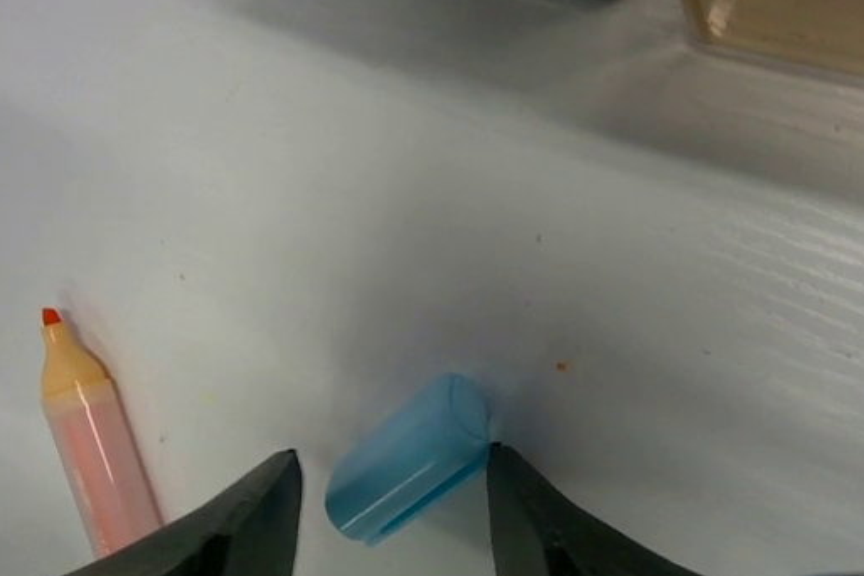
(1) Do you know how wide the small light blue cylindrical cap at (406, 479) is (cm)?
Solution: ~2.1 cm
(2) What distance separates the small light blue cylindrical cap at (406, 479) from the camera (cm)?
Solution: ~14.3 cm
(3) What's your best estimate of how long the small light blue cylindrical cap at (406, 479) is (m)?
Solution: ~0.043 m
